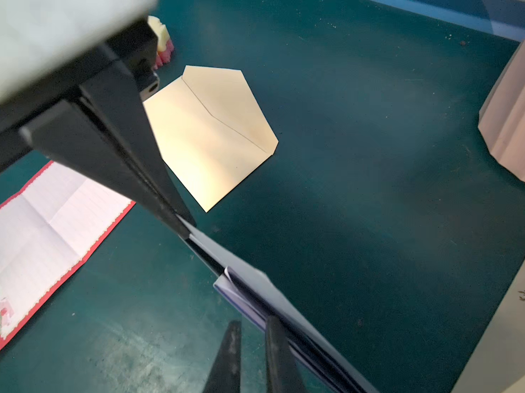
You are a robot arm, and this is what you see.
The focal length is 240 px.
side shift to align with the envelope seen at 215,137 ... left by 1.8 inches
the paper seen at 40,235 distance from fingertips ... 13.3 inches
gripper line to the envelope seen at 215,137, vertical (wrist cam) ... up by 0.4 inches
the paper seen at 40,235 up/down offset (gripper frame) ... down by 3.4 inches
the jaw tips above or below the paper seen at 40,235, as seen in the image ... below
